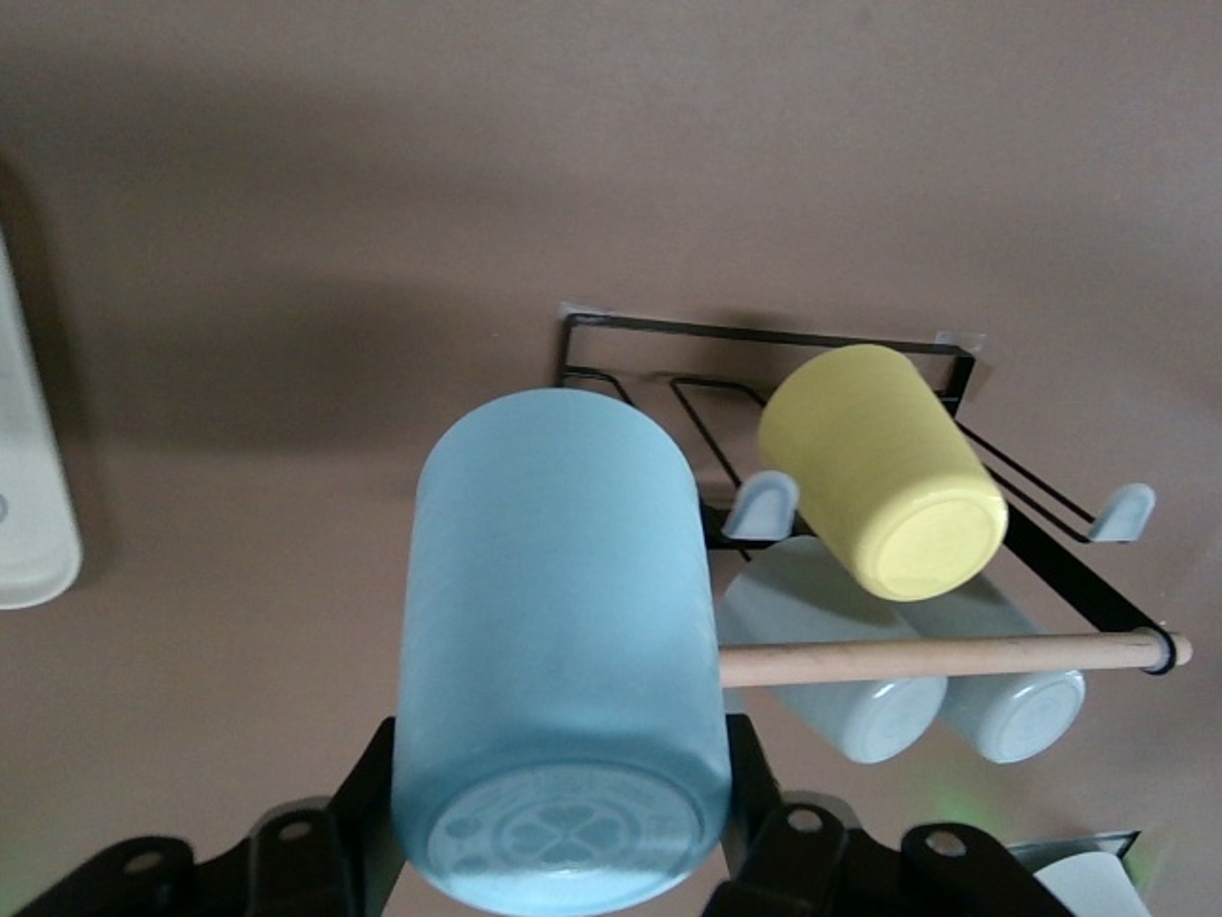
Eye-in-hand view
If a pointer moved straight across the picture from left to right, would it pass the yellow cup near [902, 501] before the light blue cup near [562, 759]?
No.

Suppose the picture is reflected across a vertical line. Would the yellow cup near [902, 501] then sit to the right or left of the light blue cup near [562, 759]?
Left.

